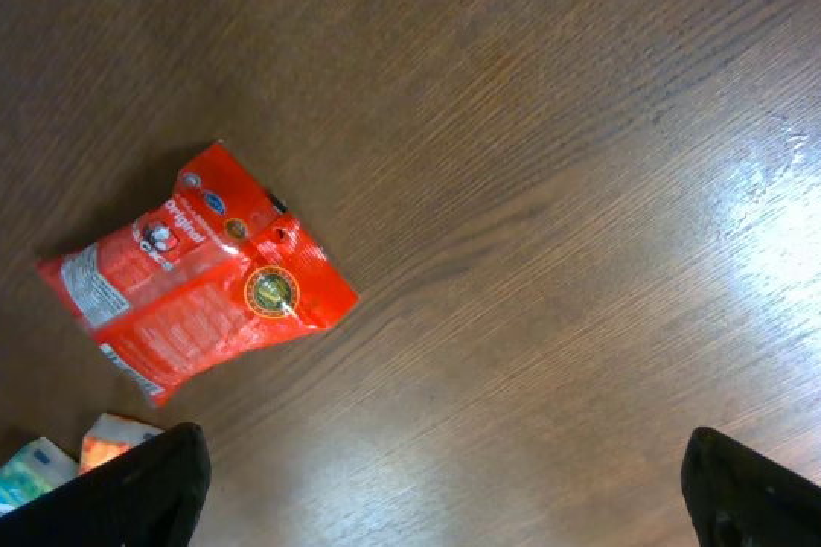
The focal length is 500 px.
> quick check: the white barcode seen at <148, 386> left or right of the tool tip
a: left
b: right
a
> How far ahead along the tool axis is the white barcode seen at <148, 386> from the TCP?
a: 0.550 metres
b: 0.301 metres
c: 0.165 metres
c
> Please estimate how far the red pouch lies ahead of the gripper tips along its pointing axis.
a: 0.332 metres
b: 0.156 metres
b
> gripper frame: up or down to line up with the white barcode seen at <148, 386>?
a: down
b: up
a
